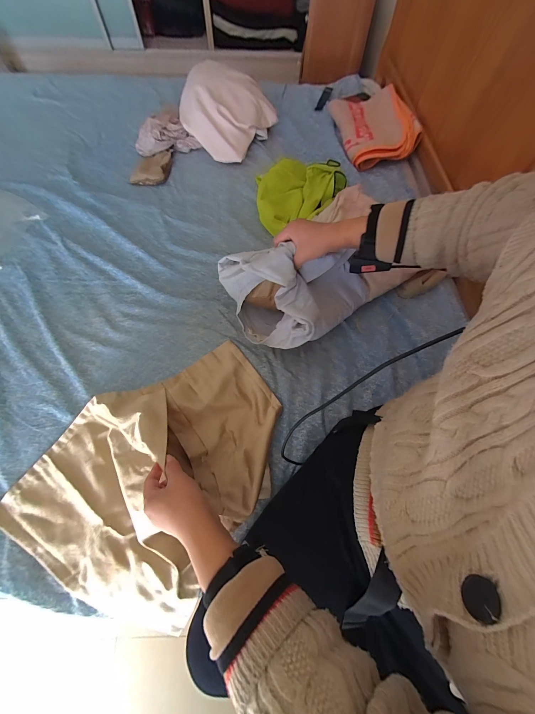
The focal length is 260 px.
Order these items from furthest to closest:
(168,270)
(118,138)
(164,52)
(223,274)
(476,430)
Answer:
(164,52)
(118,138)
(168,270)
(223,274)
(476,430)

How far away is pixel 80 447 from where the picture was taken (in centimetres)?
54.4

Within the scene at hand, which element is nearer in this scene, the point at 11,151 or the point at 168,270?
the point at 168,270

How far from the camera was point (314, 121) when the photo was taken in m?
1.063

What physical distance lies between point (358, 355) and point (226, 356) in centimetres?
32.1

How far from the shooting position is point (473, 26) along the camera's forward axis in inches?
26.27

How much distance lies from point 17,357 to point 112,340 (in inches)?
8.22

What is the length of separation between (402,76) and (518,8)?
52.7 cm

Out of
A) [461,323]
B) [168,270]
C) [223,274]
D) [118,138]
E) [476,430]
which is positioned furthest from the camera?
[118,138]

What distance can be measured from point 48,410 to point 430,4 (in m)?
1.505

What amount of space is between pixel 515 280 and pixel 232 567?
0.355 meters

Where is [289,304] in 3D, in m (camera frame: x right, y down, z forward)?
(0.041, -0.097, 0.495)

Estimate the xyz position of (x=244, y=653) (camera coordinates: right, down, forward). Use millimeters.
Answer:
(-19, 237, 211)

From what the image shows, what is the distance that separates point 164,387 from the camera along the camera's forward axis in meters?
0.588

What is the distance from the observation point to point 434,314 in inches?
26.72

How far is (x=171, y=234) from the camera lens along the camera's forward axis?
2.587 feet

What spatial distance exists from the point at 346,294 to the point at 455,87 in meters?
0.813

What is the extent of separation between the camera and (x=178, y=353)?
0.640 metres

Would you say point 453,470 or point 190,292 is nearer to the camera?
point 453,470

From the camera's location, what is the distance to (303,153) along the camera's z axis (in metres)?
0.974

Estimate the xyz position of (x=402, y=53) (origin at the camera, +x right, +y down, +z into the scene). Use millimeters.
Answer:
(490, -1106, 965)

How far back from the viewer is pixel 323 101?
1.096 m
